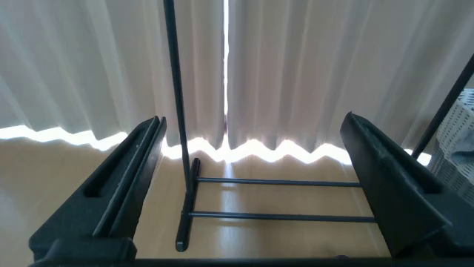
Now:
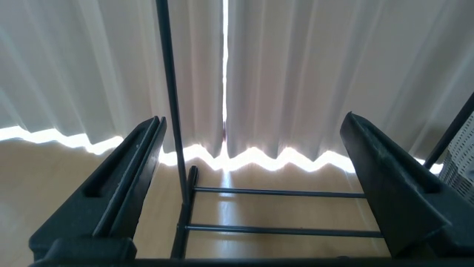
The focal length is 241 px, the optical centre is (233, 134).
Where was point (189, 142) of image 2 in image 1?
[192, 136]
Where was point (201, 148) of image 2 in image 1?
[203, 141]
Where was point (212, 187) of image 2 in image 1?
[214, 177]
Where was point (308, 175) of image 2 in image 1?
[305, 166]
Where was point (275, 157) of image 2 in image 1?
[273, 149]
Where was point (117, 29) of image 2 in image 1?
[123, 27]
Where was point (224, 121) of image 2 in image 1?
[225, 115]
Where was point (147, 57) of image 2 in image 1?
[151, 54]
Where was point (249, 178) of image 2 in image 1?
[249, 169]
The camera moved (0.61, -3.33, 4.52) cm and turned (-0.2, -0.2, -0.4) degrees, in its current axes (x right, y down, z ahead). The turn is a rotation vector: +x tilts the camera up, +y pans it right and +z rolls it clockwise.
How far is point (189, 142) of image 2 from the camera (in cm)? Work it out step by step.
Match in image 1: (192, 136)
Lens distortion: small
Corrected for the turn = (192, 136) rotated by (0.2, 0.2, 0.4) degrees = (193, 135)
Parallax in y = 135 - 142 = -7 px, too small to triangulate
Depth ≈ 108.0 cm
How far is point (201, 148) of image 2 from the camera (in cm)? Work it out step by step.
Match in image 1: (203, 141)
Lens distortion: small
Corrected for the turn = (203, 141) rotated by (0.2, 0.2, 0.4) degrees = (204, 140)
Parallax in y = 140 - 148 = -8 px, too small to triangulate
Depth ≈ 109.3 cm
